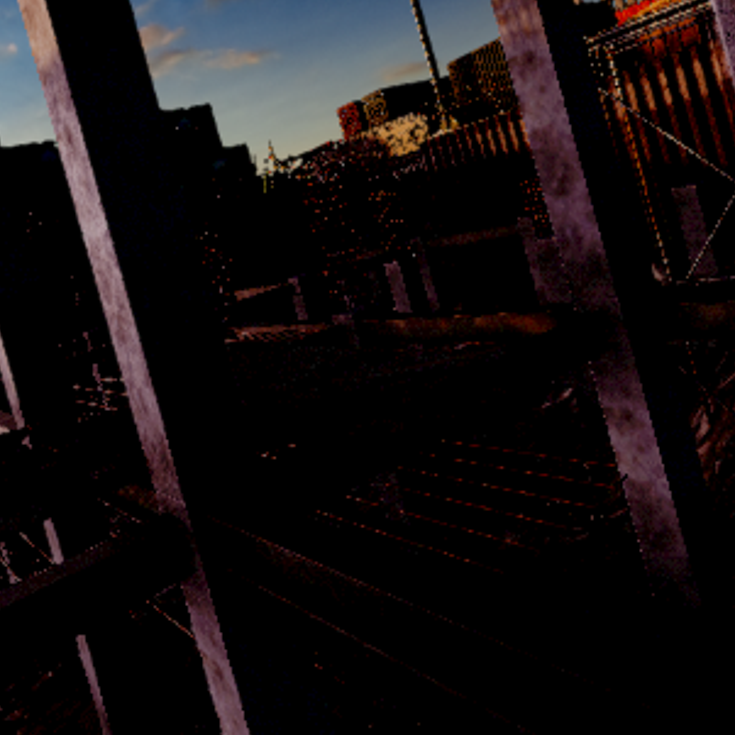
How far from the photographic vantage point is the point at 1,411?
13579 mm

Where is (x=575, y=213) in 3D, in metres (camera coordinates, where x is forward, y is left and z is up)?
(8.31, -2.22, 1.70)

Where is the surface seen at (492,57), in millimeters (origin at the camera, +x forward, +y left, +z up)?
(25622, -4308, 10767)

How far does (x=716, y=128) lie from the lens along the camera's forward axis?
1924 cm

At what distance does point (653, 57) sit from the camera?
22.0 meters

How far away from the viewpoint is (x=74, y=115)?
509 centimetres

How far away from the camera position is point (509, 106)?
2589cm

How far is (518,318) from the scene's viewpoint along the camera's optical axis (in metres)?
9.94

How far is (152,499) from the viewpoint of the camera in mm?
7220

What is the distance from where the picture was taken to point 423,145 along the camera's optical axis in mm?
27771

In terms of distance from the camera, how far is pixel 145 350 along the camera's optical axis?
5412mm

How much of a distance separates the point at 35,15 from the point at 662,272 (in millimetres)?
18956

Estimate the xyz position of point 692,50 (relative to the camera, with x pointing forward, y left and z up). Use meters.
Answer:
(18.88, -8.22, 8.07)

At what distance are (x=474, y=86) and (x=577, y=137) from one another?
67.8 feet
